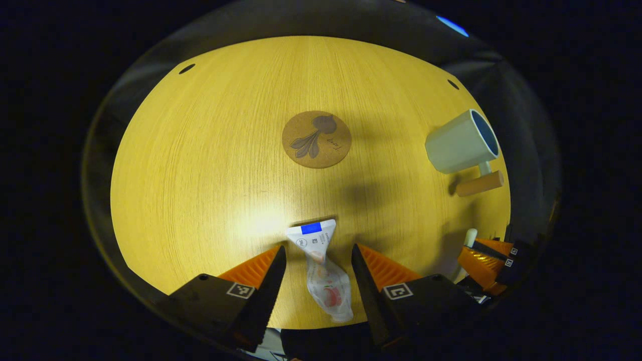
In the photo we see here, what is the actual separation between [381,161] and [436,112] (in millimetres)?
198

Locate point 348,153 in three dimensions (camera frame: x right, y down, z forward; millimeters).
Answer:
(32, -39, 178)

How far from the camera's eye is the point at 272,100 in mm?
172

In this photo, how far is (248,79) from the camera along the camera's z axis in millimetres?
171

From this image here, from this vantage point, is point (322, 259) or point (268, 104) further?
point (268, 104)

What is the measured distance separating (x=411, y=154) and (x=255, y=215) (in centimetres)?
21.6

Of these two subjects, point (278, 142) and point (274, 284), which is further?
point (278, 142)

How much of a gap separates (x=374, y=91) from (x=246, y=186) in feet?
0.764

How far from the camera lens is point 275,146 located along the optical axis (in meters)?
0.168

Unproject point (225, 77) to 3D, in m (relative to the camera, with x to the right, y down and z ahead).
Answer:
(-0.153, -0.193, 0.167)

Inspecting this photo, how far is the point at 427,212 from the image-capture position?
0.187 m

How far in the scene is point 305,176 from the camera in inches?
6.72

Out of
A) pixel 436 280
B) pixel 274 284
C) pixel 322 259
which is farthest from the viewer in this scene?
pixel 322 259

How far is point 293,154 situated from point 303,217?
7.8 cm

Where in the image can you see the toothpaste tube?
[322,268]

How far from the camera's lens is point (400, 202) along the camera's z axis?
18.3cm

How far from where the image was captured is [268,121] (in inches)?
6.63

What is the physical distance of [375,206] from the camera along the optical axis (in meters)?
0.176
